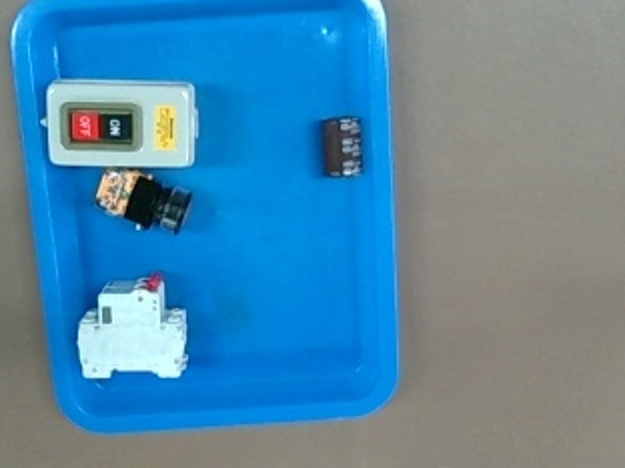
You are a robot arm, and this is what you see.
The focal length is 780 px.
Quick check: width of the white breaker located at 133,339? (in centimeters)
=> 8.0 centimeters
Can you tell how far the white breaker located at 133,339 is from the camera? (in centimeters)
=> 58.0 centimeters
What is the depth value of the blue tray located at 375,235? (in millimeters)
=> 577 millimeters
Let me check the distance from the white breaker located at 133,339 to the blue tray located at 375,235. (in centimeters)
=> 19.6 centimeters
